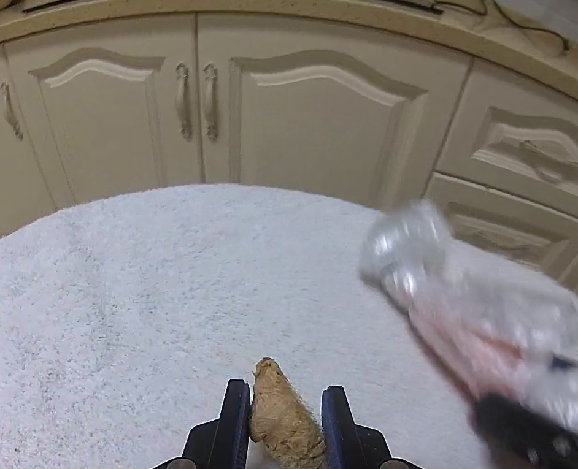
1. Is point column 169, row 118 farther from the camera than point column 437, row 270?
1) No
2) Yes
2) Yes
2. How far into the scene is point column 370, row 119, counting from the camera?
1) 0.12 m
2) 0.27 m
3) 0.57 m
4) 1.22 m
3) 0.57 m
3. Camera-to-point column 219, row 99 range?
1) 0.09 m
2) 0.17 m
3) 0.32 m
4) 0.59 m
4) 0.59 m
